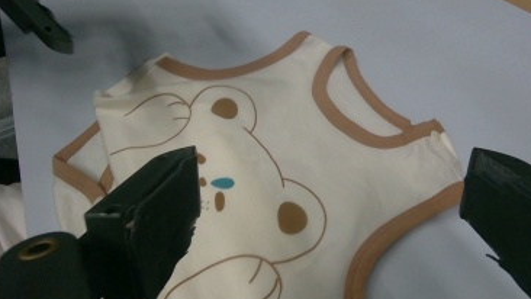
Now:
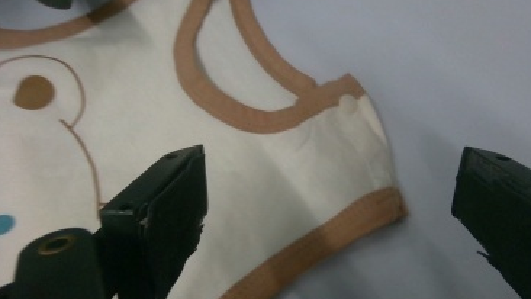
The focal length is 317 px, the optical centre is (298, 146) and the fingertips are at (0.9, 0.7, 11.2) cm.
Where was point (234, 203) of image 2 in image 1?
[369, 186]
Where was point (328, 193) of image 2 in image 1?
[428, 183]
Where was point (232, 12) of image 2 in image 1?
[348, 75]
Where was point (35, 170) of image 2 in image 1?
[235, 155]
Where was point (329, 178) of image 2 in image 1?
[428, 175]
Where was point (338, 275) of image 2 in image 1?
[437, 230]
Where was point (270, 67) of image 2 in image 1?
[379, 110]
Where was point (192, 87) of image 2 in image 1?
[331, 117]
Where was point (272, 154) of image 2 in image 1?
[389, 160]
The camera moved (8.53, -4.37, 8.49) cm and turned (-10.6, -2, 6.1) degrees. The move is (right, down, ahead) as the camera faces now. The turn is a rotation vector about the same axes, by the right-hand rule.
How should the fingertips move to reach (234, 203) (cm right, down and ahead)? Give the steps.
In image 1: (369, 186)
Lens distortion: small
Without the rotation = (369, 186) rotated by (10.6, 2, -6.1) degrees = (381, 119)
Disparity in x = 381 − 234 = 147 px
Pixels from centre = 381 − 298 = 83 px
Depth = (focal length × move right − pixels from centre × move ahead) / disparity = (317 × 8.53 − 83 × 8.49) / 147 = (2704.01 − 704.67) / 147 = 1999.34 / 147 = 13.6 cm
Right of the camera = (x − centre x) × depth / focal length = (234 − 298) × 13.6 / 317 = -2.7 cm
Down from the camera = (y − centre y) × depth / focal length = (203 − 146) × 13.6 / 317 = 2.4 cm
Offset = (right, down, depth) − fingertips = (-2.7, 2.4, 13.6) − (0.9, 0.7, 11.2) = (-3.6, 1.7, 2.4) cm
If I closed now, would that point be between the fingertips? no
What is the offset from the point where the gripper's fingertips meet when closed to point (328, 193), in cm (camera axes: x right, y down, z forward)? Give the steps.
In image 1: (428, 183)
Lens distortion: small
Without the rotation = (428, 183) rotated by (10.6, 2, -6.1) degrees = (441, 110)
Disparity in x = 441 − 328 = 113 px
Pixels from centre = 441 − 298 = 143 px
Depth = (focal length × move right − pixels from centre × move ahead) / disparity = (317 × 8.53 − 143 × 8.49) / 113 = (2704.01 − 1214.07) / 113 = 1489.94 / 113 = 13.2 cm
Right of the camera = (x − centre x) × depth / focal length = (328 − 298) × 13.2 / 317 = 1.2 cm
Down from the camera = (y − centre y) × depth / focal length = (193 − 146) × 13.2 / 317 = 2.0 cm
Offset = (right, down, depth) − fingertips = (1.2, 2.0, 13.2) − (0.9, 0.7, 11.2) = (0.3, 1.3, 2.0) cm
If I closed now, would that point be between the fingertips? no
